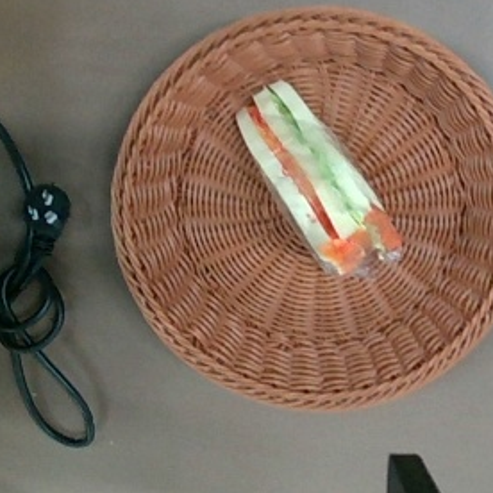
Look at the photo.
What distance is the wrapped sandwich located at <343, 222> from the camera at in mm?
416 mm.
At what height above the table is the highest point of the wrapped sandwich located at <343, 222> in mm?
130 mm.
